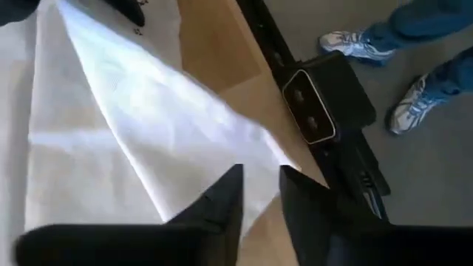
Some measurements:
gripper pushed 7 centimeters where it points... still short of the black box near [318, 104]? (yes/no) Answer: No.
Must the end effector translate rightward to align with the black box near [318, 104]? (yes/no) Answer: Yes.
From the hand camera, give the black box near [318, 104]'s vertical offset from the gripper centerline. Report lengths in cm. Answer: 2.7 centimeters up.
